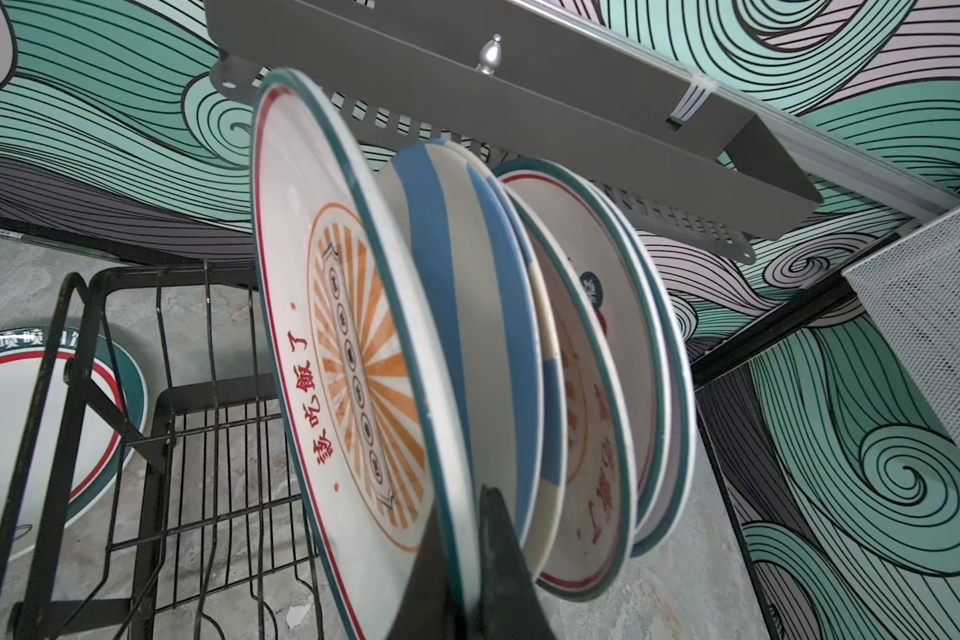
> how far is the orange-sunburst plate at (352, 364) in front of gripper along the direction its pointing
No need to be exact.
64 mm or so.
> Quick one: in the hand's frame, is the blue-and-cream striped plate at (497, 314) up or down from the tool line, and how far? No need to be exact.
That's 28 mm up, gripper frame.
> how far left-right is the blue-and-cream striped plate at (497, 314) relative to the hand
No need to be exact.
10 mm to the right, roughly.
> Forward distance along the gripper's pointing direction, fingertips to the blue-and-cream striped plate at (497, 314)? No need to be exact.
That'd be 39 mm.
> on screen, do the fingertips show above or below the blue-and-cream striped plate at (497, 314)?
In the photo, the fingertips are below the blue-and-cream striped plate at (497, 314).
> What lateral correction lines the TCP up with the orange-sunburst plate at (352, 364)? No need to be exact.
Maybe 44 mm to the left.
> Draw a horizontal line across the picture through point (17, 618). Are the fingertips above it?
Yes.
